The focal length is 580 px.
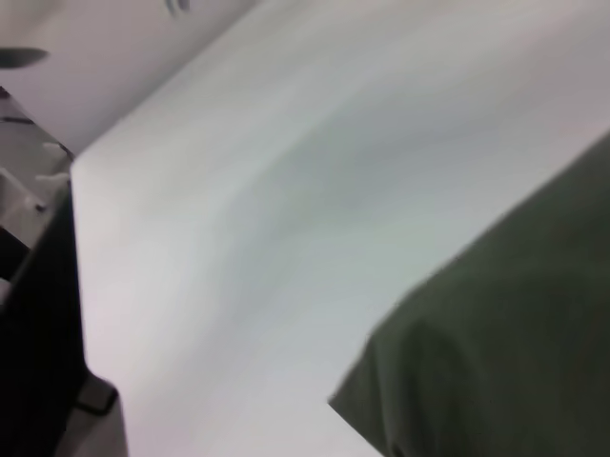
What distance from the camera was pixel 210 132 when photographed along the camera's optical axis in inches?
21.66

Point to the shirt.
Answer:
(497, 344)

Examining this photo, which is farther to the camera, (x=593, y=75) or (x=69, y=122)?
(x=69, y=122)

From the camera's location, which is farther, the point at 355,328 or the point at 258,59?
the point at 258,59

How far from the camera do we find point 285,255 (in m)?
0.360

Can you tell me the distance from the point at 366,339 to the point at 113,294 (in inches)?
9.79

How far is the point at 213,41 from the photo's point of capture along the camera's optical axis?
2.407ft

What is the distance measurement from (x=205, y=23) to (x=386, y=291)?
56.7 centimetres

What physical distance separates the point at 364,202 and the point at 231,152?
18.5 cm

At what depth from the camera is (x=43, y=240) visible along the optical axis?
681 millimetres

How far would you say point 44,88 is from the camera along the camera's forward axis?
0.721 meters

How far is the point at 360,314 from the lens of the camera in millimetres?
292

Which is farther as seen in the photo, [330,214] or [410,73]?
[410,73]

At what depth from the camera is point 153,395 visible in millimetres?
341

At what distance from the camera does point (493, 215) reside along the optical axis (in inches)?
11.25

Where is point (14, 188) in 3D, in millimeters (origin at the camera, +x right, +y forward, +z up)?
(-1512, 2984, 221)

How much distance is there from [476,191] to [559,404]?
13.2 centimetres

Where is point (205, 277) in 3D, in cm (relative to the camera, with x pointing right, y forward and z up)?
(-7.1, 39.3, -3.2)
